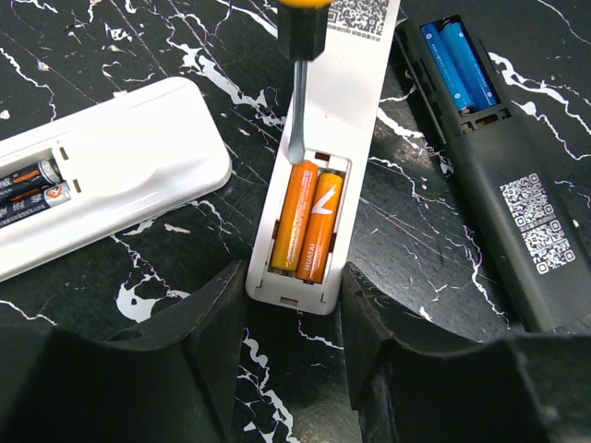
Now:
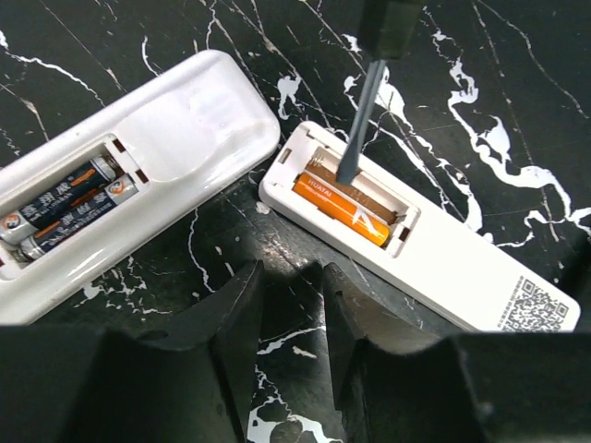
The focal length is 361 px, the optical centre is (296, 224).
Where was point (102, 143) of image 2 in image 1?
moved
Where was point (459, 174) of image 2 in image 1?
hidden
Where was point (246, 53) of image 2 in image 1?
out of view
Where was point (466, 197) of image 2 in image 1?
hidden
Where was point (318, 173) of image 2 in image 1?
moved
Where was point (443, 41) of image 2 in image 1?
out of view
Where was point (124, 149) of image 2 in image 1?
moved
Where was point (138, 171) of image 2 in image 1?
moved
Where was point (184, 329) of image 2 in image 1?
on the gripper
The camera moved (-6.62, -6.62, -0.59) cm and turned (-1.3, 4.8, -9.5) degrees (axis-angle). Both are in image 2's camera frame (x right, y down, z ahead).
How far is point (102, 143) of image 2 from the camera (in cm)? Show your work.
In image 1: it moved, so can't triangulate
Estimated depth ≈ 12.7 cm
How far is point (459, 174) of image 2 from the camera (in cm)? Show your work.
In image 1: hidden, so can't triangulate
Estimated depth ≈ 17.6 cm
